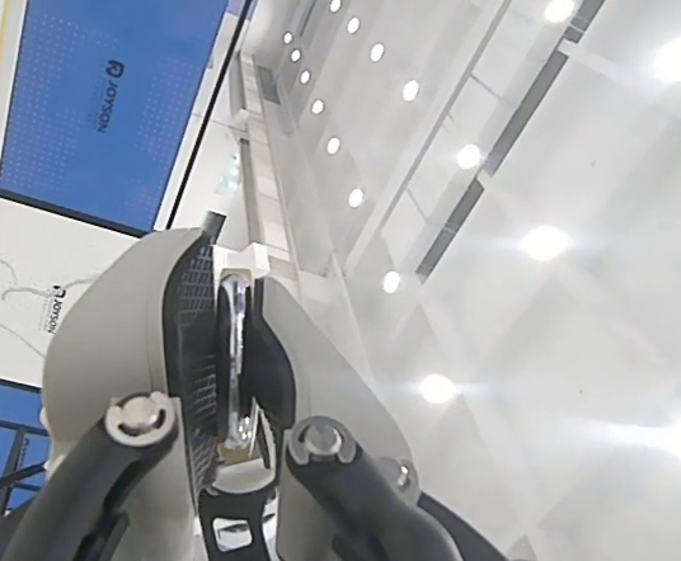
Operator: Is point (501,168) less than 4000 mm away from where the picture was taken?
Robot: No
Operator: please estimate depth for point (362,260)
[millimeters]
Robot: 10322 mm
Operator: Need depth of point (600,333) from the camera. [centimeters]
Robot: 752.7 cm
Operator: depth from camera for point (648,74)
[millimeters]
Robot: 8055 mm
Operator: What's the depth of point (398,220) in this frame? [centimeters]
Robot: 1017.6 cm
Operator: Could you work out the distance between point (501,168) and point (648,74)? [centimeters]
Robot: 209.5 cm
